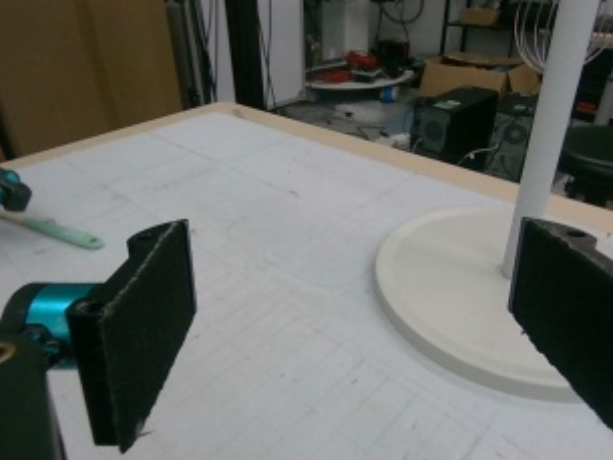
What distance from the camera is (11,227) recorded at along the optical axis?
43.3cm

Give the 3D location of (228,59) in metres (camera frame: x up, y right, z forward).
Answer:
(0.598, -0.274, 1.522)

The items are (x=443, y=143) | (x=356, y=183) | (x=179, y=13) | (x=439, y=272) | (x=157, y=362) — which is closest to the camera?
(x=157, y=362)

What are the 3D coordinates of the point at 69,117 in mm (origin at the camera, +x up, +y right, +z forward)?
(462, -972, 1783)

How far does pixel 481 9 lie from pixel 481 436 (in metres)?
3.172

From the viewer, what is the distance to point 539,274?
0.093 metres

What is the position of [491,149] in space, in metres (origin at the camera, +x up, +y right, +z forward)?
(0.316, 0.727, 1.708)

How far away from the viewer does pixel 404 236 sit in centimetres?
37.6

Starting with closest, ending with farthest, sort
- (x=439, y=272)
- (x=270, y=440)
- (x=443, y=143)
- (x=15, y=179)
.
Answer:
(x=270, y=440), (x=439, y=272), (x=15, y=179), (x=443, y=143)

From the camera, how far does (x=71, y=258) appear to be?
0.384 m

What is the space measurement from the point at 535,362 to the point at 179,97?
6.949ft

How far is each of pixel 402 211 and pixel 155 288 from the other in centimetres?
37.7

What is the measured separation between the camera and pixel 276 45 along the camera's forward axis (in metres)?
2.441

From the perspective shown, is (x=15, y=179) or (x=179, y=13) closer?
(x=15, y=179)

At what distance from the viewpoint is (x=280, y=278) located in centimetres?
35.1

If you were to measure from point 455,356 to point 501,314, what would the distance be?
5.3 cm

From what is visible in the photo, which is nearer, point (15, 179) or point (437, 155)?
point (15, 179)

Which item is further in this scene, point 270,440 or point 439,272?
point 439,272

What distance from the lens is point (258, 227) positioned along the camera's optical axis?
16.41 inches

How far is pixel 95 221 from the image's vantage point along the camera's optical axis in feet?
1.434

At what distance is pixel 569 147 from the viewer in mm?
1085

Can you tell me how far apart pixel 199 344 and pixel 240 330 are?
1.11 inches

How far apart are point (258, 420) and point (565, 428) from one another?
0.167 meters
